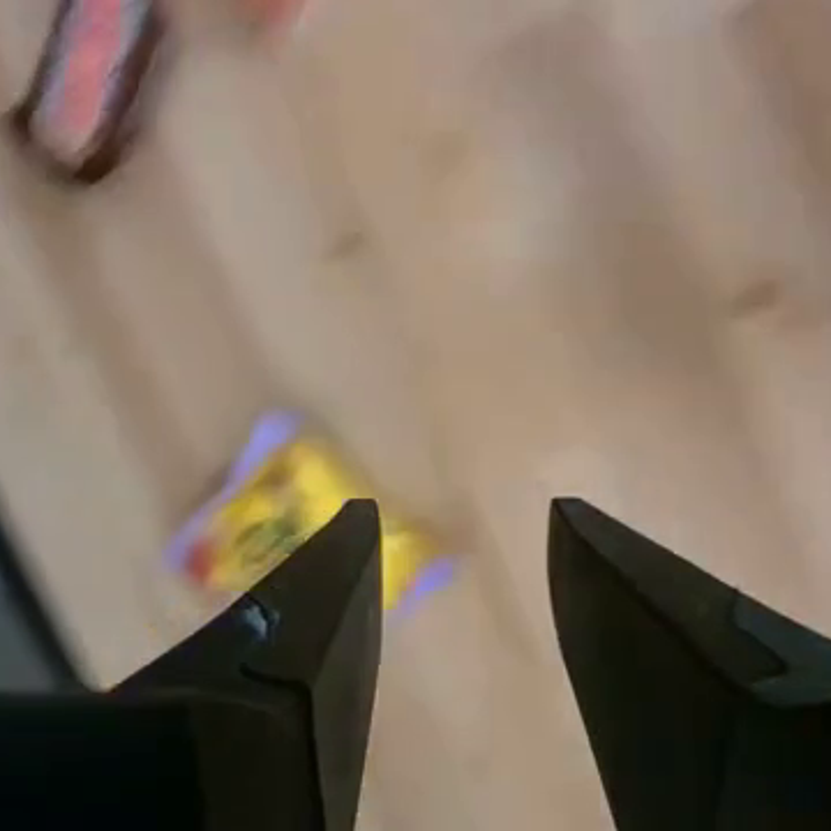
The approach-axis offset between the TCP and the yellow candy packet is 4.7 inches.
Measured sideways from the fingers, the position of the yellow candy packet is 1.9 inches to the left.
